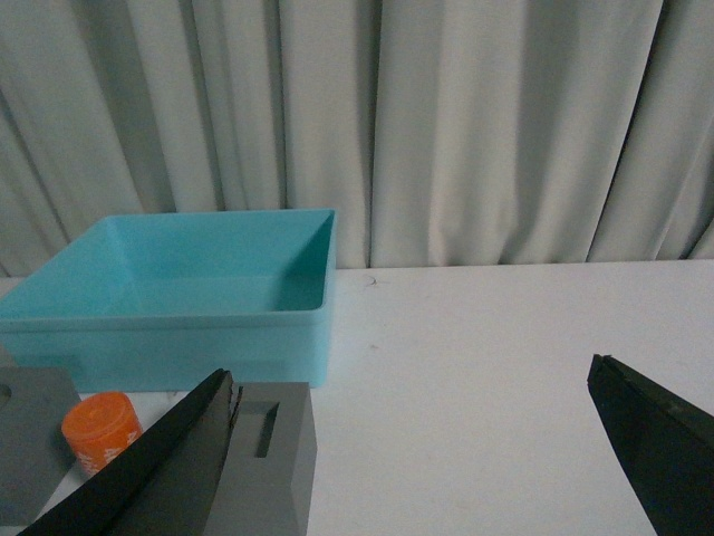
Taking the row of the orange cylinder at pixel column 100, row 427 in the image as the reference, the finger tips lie above it.
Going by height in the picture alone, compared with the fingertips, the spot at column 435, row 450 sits lower.
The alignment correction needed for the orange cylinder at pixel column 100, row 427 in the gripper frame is 7.6 inches left and 7.2 inches down.
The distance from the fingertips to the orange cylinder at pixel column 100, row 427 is 11.8 inches.
